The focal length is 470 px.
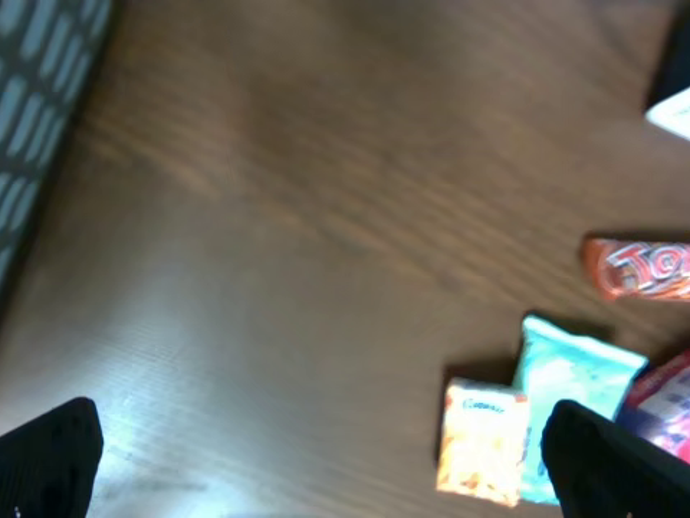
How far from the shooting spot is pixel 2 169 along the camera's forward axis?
184 millimetres

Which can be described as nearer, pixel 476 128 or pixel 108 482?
pixel 108 482

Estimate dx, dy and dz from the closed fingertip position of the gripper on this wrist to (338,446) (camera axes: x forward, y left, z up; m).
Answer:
(0.233, -0.001, -0.098)

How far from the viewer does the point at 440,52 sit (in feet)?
1.096

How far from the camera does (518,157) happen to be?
352mm

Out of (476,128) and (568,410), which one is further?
(476,128)

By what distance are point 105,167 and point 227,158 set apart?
0.076m

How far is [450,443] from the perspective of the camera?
31.9 centimetres

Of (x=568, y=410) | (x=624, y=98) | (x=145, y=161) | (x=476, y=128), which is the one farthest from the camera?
(x=624, y=98)

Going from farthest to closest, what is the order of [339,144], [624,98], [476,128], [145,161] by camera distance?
[624,98] > [476,128] > [339,144] > [145,161]

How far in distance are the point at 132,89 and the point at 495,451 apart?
13.11 inches

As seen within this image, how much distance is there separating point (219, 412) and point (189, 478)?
0.048m

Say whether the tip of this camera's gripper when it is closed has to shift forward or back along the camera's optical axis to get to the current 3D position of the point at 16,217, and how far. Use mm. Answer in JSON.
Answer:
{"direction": "forward", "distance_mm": 129}

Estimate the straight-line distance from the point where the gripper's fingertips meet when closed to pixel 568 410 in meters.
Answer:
0.049

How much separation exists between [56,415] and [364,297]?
0.254 meters

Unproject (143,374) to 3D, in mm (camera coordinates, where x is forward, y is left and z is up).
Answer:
(294, 131, -75)

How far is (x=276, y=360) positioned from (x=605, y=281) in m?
0.241

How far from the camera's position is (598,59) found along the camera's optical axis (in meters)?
0.365

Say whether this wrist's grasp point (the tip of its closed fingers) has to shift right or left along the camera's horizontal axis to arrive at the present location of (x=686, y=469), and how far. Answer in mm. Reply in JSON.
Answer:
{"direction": "right", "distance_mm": 54}

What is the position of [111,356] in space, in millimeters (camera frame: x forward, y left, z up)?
(289, 149, -62)

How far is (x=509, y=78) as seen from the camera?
348 millimetres

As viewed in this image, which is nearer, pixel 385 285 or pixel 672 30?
pixel 385 285

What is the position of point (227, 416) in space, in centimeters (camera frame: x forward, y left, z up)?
(30.8, 7.9, -10.5)

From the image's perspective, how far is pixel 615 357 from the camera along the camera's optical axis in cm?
34.5

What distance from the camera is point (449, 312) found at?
344mm

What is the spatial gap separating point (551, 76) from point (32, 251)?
1.244 ft

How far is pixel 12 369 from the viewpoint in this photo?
27.5cm
